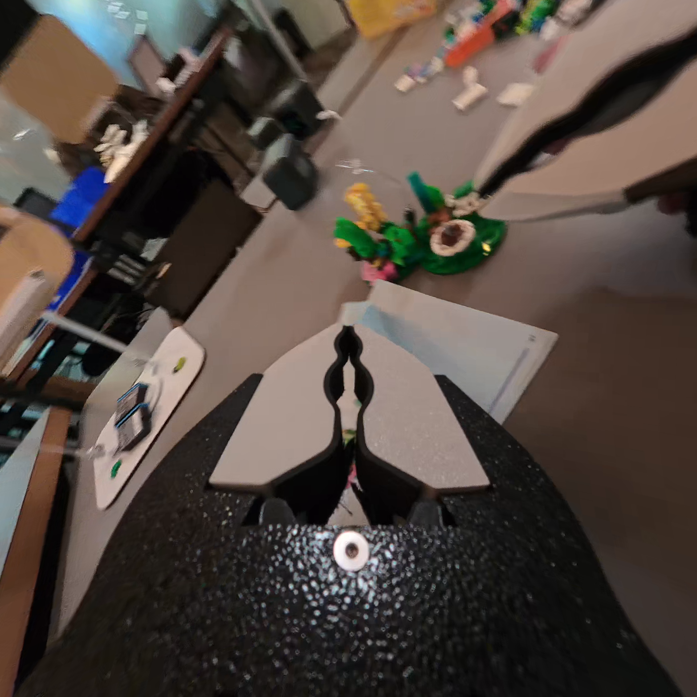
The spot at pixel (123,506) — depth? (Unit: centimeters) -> Maybe 32.9 cm.
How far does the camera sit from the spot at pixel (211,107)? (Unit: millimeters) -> Around 1348 mm.
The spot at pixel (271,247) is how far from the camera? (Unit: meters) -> I'd estimate 0.405 m.
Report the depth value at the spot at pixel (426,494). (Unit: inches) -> 2.5 in or so.
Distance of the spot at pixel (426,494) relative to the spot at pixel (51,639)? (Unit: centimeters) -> That's roughly 47.4 cm.
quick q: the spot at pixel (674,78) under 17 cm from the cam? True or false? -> true
